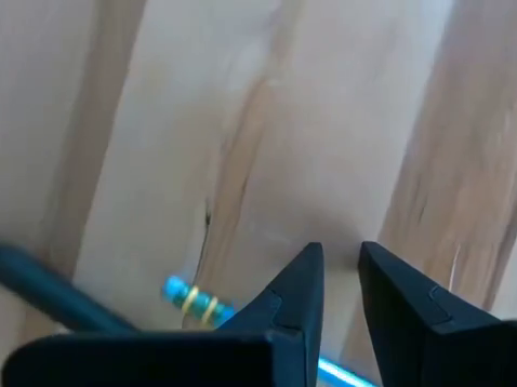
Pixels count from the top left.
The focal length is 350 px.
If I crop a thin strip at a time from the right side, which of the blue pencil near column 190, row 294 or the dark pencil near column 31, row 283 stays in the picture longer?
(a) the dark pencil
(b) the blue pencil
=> a
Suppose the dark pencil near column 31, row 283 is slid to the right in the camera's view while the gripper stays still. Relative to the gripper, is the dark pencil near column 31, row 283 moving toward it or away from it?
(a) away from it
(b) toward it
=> b
